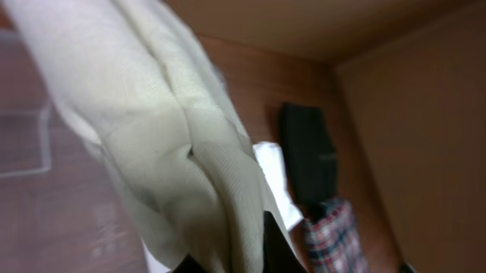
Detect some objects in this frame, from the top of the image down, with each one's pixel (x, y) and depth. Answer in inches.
- clear plastic container: [24, 105], 11.5 in
- white cloth: [269, 155], 19.2 in
- black cloth: [310, 159], 22.6 in
- plaid cloth: [332, 242], 20.0 in

